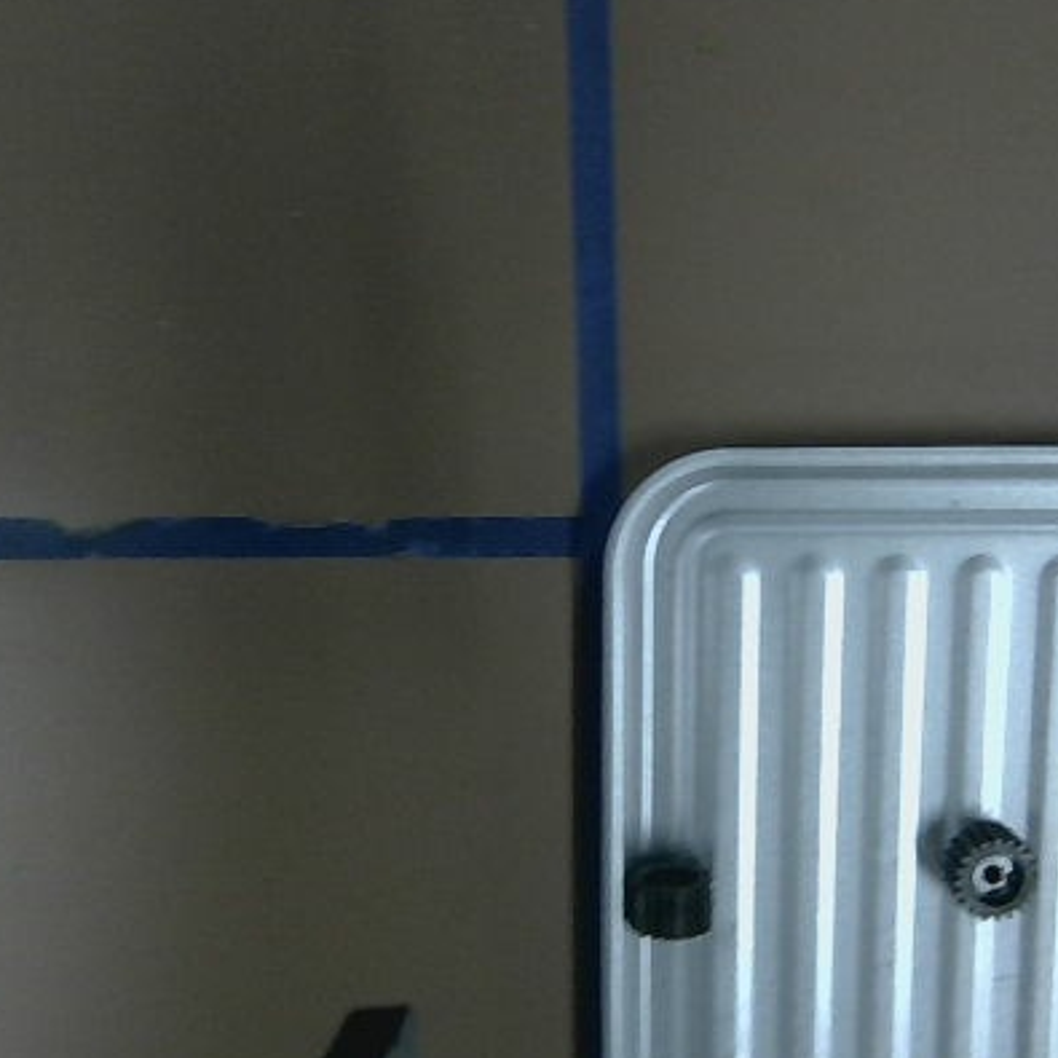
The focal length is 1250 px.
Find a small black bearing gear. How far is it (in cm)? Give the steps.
Location: (987, 863)
Endpoints: (951, 839), (1023, 899)
Size in pixels = sqrt((1023 - 951)^2 + (899 - 839)^2) = 94 px
Physical size: about 2.2 cm
Depth = focal length * physical size / size in pixels = 1250 * 2.2 / 94 = 29.3 cm
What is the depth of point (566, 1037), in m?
0.320
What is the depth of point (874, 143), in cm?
28.7
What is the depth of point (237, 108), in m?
0.286
